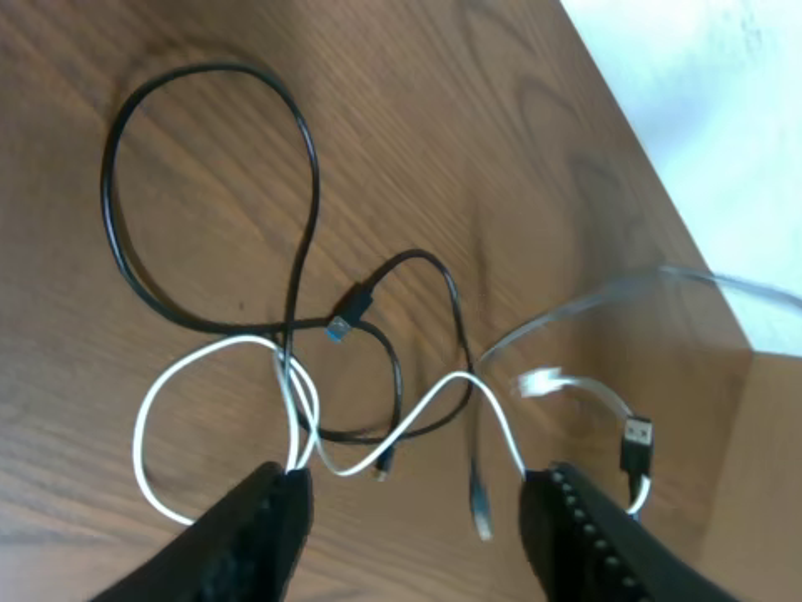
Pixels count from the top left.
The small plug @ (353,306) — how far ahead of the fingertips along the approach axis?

10.3 inches.

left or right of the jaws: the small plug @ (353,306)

Left.

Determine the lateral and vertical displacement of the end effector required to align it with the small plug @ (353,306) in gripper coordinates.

1.7 inches left and 3.7 inches down.

